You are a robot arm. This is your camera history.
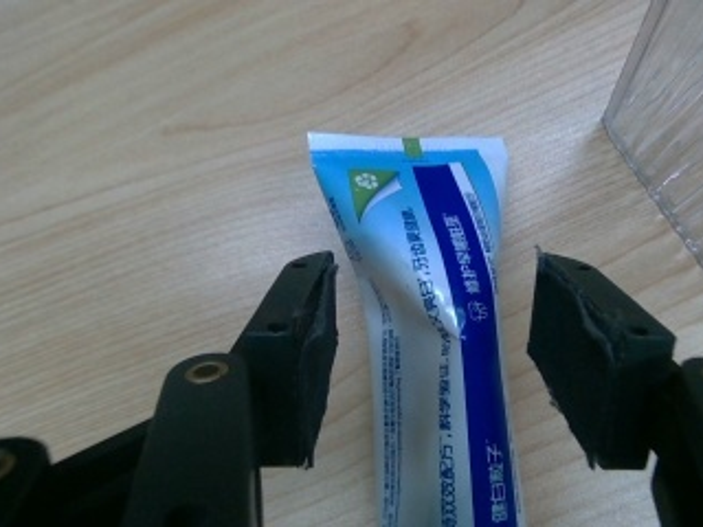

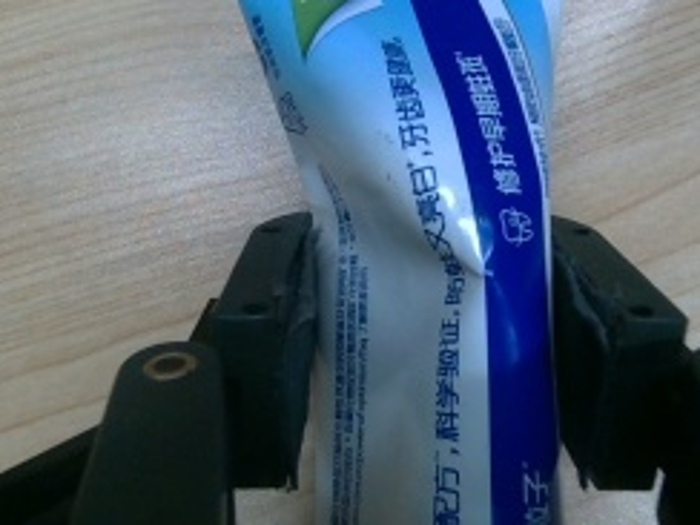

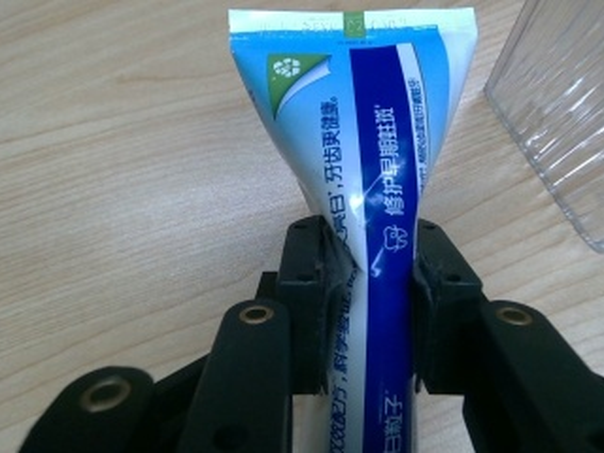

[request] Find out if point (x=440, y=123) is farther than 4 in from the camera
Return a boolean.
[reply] False
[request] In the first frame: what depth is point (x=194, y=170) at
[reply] The depth is 6.8 in.
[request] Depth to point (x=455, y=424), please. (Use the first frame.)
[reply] That's 4.0 in.
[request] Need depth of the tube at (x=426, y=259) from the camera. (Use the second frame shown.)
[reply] Looks like 3.1 in.
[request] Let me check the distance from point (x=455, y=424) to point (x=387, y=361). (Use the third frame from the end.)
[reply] It's about 1.2 in.
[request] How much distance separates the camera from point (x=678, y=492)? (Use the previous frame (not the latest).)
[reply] About 2.7 in from the camera.
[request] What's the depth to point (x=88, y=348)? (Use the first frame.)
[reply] Roughly 6.5 in from the viewpoint.
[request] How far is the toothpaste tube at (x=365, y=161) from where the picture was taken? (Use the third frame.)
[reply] That's 3.2 in.
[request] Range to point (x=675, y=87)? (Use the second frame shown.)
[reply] It's about 4.4 in away.
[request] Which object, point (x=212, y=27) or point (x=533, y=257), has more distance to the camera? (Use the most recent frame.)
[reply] My answer is point (x=212, y=27).
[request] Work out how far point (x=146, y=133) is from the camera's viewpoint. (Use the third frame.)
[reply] Roughly 6.6 in.
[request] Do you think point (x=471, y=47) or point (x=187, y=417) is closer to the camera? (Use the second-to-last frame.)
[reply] That would be point (x=187, y=417).
